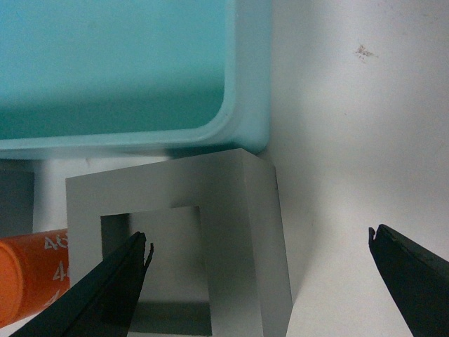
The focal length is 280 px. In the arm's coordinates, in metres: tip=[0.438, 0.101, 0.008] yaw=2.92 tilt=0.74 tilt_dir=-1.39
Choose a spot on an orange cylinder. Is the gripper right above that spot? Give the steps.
Orange cylinder: at (35, 276)
Where the gripper would land: (250, 233)
Gap right in the picture ≈ -0.115 m
Gap up in the picture ≈ -0.028 m
Picture right, in the arm's axes = (cos(yaw), sin(yaw)) = (cos(2.92), sin(2.92)) = (-0.976, 0.220)
Picture up, in the arm's axes = (-sin(yaw), cos(yaw)) = (-0.220, -0.976)
Move = gap right × picture right + gap up × picture up = -0.115 × (-0.976, 0.220) + (-0.028) × (-0.220, -0.976) = (0.118, 0.002) m
Target = tip + move = (0.438, 0.101) + (0.118, 0.002) = (0.556, 0.103) m
Length of the move = √(0.118² + 0.002²) = 0.118 m
Lined up (within 0.02 m)? 0.118 ≥ 0.02, so no
